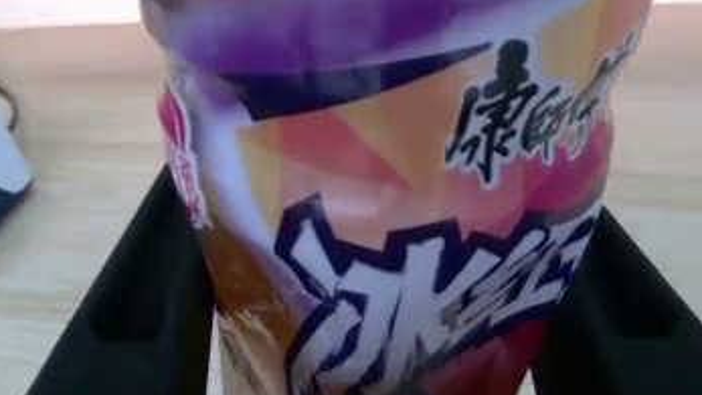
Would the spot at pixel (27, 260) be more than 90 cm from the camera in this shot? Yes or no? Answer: No
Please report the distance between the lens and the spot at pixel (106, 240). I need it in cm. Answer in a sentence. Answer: The spot at pixel (106, 240) lies at roughly 40.1 cm from the camera.
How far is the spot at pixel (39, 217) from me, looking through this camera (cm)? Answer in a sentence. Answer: The depth of the spot at pixel (39, 217) is 42.7 cm.
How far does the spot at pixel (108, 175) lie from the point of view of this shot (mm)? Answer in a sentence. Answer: The camera sees the spot at pixel (108, 175) at a depth of 454 mm.
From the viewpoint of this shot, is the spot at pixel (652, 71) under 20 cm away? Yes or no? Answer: No
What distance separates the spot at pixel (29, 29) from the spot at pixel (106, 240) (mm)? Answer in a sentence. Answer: Between the spot at pixel (29, 29) and the spot at pixel (106, 240), the distance is 392 mm.
